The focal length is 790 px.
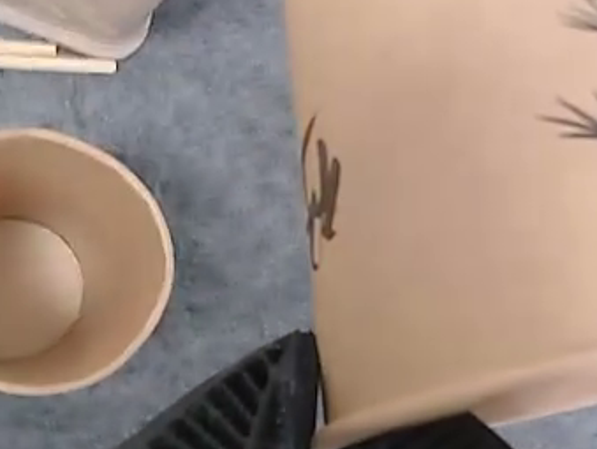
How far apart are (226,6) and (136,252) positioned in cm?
15.2

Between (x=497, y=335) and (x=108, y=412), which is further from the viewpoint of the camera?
(x=108, y=412)

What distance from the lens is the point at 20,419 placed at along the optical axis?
11.97 inches

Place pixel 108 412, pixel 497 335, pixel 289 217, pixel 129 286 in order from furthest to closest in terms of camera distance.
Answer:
pixel 289 217, pixel 108 412, pixel 129 286, pixel 497 335

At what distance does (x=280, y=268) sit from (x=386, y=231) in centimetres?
24.6

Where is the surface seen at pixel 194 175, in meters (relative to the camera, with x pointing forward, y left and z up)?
(0.350, 0.044, 0.021)

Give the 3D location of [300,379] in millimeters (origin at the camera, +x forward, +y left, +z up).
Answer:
(123, 0, -24)

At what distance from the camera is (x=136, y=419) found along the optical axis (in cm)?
32.1

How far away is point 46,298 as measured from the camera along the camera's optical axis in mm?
305

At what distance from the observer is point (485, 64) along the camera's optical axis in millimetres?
114

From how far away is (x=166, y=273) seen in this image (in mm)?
243

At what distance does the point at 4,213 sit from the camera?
0.981ft

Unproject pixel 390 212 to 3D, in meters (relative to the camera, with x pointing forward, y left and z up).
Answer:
(0.115, -0.013, 0.002)

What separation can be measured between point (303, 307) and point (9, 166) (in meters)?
0.15

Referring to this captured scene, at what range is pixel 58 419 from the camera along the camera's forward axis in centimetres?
30.9

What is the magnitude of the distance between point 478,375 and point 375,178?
36 millimetres

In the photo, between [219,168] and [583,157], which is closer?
[583,157]

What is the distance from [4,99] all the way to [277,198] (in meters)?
0.12

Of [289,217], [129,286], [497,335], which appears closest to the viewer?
[497,335]

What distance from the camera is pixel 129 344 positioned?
0.24 m

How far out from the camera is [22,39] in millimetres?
329

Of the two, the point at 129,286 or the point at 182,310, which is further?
the point at 182,310

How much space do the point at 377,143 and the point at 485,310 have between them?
34mm
